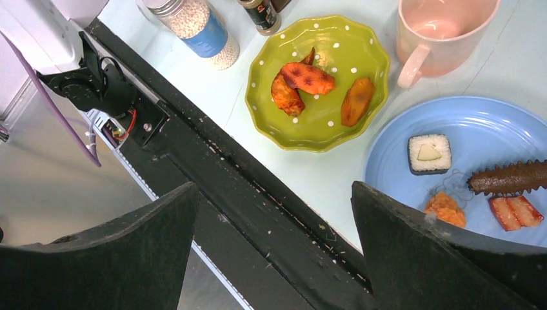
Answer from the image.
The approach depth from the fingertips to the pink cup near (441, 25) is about 10.2 inches.
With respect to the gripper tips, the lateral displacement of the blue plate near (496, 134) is 9.4 inches to the right.
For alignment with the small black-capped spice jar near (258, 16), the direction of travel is left.
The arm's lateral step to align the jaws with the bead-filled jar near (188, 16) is 4.3 inches to the left.
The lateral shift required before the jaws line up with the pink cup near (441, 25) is 8.1 inches to the right.
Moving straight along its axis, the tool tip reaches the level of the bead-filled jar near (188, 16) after 10.6 inches.
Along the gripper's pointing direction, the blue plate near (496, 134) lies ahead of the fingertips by 5.0 inches.
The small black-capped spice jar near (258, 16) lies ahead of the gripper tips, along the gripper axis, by 12.7 inches.
